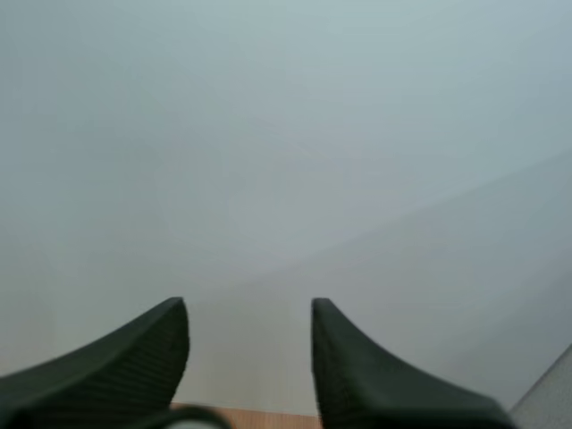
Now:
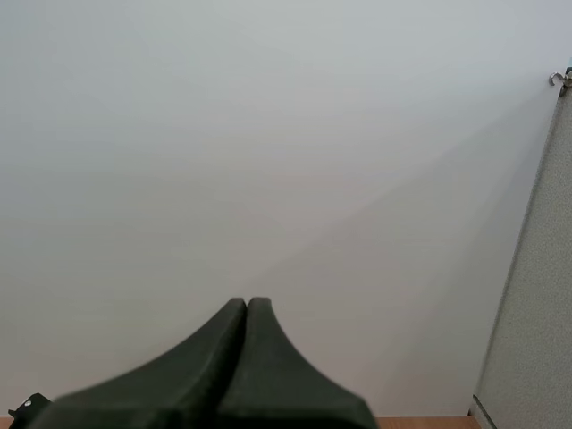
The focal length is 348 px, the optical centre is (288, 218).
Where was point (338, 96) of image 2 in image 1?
[462, 14]
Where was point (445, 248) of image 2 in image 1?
[538, 265]
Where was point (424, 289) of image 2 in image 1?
[490, 307]
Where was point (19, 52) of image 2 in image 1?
out of view
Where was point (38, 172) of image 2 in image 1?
out of view
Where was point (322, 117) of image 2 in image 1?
[424, 50]
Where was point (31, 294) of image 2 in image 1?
out of view
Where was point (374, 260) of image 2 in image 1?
[438, 268]
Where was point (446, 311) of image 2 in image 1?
[508, 334]
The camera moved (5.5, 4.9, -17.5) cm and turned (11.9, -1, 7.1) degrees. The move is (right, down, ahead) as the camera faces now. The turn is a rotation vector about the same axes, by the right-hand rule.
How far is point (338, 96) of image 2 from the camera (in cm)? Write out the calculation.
Match in image 1: (462, 14)
Lens distortion: small
Corrected for the turn = (462, 14) rotated by (-11.9, 1, -7.1) degrees = (432, 83)
Parallax in x = 432 − 338 = 94 px
Pixels from centre = 432 − 288 = 144 px
Depth = (focal length × move right − pixels from centre × move ahead) / parallax = (348 × 5.5 − 144 × (-17.5)) / 94 = (1914 − (-2520)) / 94 = 4434 / 94 = 47.2 cm
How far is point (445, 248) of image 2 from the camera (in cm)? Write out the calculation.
Match in image 1: (538, 265)
Lens distortion: small
Corrected for the turn = (538, 265) rotated by (-11.9, 1, -7.1) degrees = (567, 308)
Parallax in x = 567 − 445 = 122 px
Pixels from centre = 567 − 288 = 279 px
Depth = (focal length × move right − pixels from centre × move ahead) / parallax = (348 × 5.5 − 279 × (-17.5)) / 122 = (1914 − (-4882.5)) / 122 = 6796.5 / 122 = 55.7 cm
